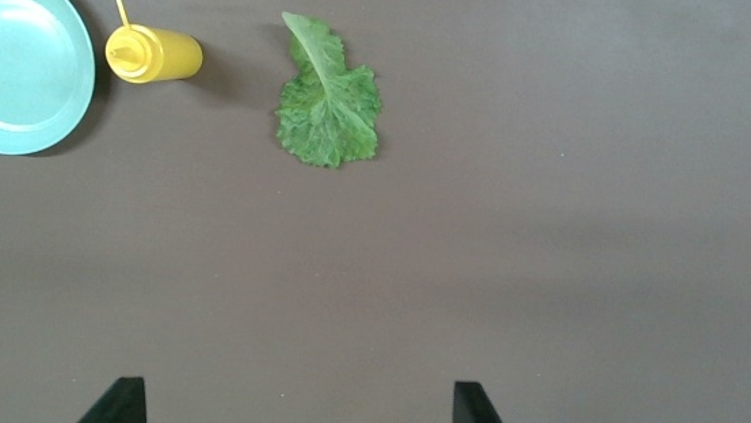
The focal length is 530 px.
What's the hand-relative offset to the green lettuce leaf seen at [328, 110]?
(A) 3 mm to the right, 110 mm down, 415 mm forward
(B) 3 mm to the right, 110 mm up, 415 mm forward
(B) 3 mm to the right, 110 mm up, 415 mm forward
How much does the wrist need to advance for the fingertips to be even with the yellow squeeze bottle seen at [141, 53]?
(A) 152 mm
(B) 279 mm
(B) 279 mm
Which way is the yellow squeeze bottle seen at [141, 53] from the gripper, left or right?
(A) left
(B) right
(A) left
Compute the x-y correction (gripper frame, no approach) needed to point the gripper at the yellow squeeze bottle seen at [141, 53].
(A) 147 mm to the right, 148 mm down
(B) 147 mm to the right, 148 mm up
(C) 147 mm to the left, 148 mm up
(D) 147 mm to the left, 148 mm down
(C) 147 mm to the left, 148 mm up
